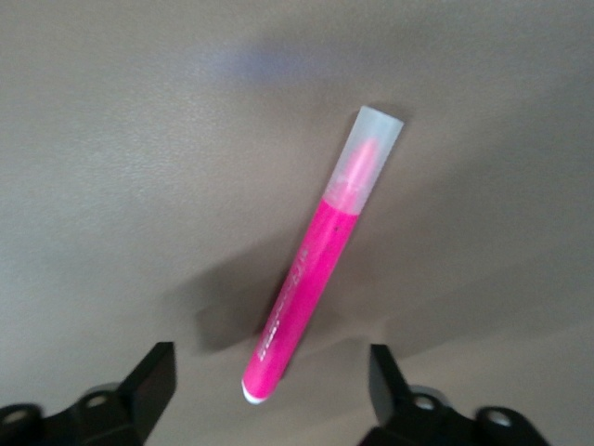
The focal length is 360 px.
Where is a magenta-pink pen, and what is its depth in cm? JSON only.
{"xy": [374, 134], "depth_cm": 12.7}
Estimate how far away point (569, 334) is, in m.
0.16
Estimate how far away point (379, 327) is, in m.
0.16
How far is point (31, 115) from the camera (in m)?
0.14
